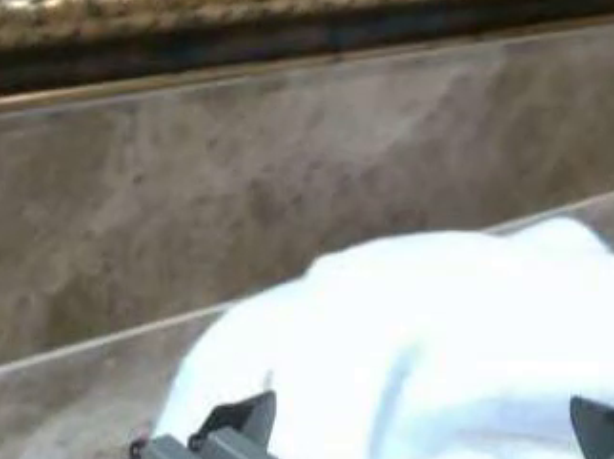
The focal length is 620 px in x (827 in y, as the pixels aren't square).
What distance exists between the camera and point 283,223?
0.442 metres

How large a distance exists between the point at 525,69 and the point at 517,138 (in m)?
0.043

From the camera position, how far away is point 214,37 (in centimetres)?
36.5

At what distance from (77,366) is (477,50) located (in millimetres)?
314

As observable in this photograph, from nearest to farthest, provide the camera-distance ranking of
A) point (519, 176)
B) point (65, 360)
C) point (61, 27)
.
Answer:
point (61, 27)
point (65, 360)
point (519, 176)

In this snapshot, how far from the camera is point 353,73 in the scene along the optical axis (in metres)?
0.415

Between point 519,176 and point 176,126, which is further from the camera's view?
point 519,176

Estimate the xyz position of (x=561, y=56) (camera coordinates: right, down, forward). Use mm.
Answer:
(199, -102, 460)

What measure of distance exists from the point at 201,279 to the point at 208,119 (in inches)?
3.47

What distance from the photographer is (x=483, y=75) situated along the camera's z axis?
444 mm

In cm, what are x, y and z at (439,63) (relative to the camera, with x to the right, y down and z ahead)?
(9.5, -8.8, 43.0)

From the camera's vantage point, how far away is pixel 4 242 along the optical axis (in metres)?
0.388

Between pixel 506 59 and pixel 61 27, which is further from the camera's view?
pixel 506 59

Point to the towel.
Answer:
(498, 353)

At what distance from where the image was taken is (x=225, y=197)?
421 mm

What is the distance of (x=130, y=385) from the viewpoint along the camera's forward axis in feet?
1.346

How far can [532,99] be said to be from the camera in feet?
1.533

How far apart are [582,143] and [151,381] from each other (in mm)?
365
